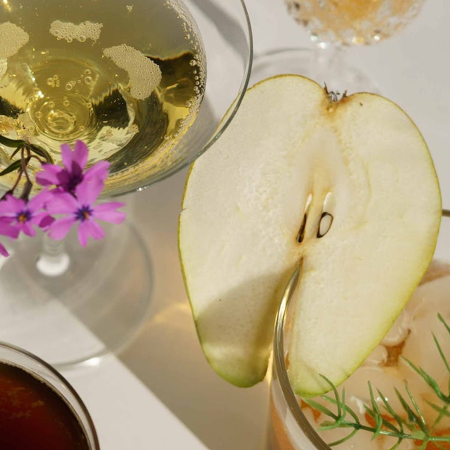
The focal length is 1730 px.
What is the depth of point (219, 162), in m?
0.494
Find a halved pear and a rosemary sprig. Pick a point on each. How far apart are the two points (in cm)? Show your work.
Halved pear: pixel (310, 221), depth ≈ 49.0 cm
Rosemary sprig: pixel (443, 398), depth ≈ 45.1 cm
Difference across the image ≈ 5.3 cm
Depth difference = 49.0 - 45.1 = 3.9 cm
Total distance = √(difference across the image² + depth difference²) = √(5.3² + 3.9²) = 6.6 cm
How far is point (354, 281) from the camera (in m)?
0.474
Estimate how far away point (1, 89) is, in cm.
50.5
